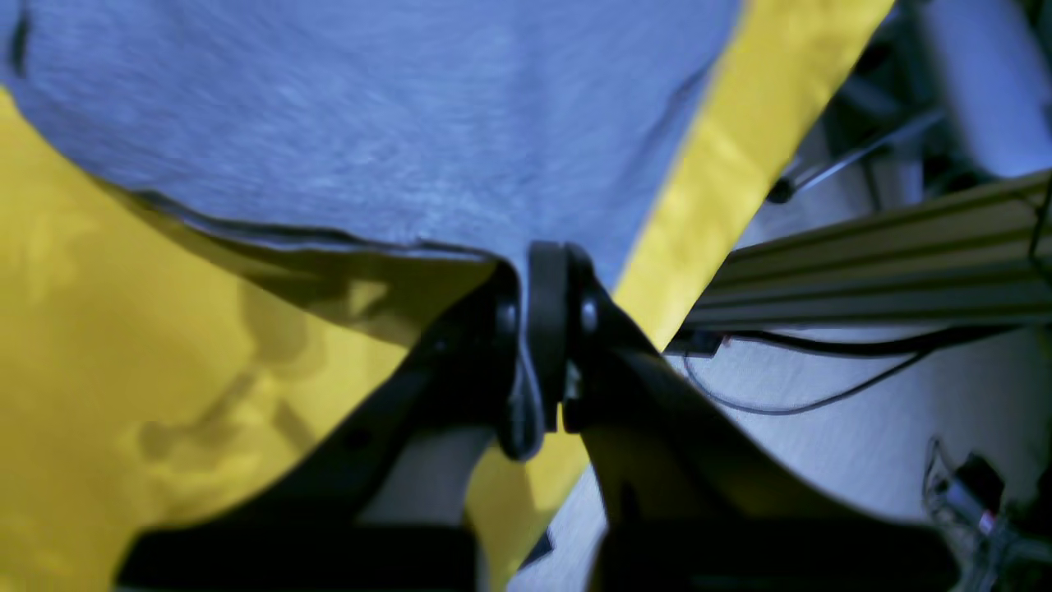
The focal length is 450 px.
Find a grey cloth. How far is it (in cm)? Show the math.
Location: (450, 128)
Edges: (49, 142), (679, 142)
Size in the image = 679 - 49 = 630 px
Physical size ≈ 28.6 cm
Distance = focal length · physical size / size in the image = 450 · 28.6 / 630 = 20.4 cm
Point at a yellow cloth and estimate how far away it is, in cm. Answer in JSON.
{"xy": [181, 379], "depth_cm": 19.3}
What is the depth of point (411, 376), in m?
0.078
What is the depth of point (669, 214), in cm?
26.6
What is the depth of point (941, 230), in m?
0.264
